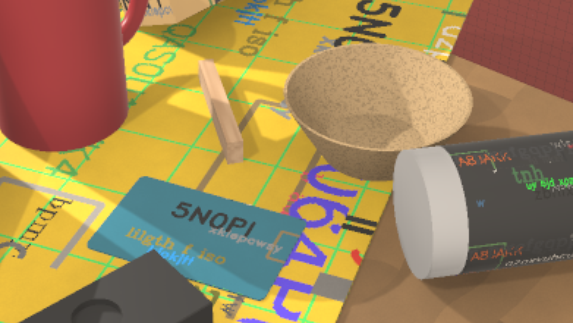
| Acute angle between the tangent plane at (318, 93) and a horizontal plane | 60° |
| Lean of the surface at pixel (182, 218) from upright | 90° |
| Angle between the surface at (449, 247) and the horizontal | 80° |
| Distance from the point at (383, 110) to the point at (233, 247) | 12.5 cm |
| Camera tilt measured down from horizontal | 39° |
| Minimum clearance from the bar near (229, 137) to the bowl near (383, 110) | 2.8 cm |
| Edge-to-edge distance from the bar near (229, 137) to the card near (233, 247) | 2.4 cm |
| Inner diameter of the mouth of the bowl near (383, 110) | 8.8 cm |
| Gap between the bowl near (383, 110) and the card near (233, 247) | 3.4 cm |
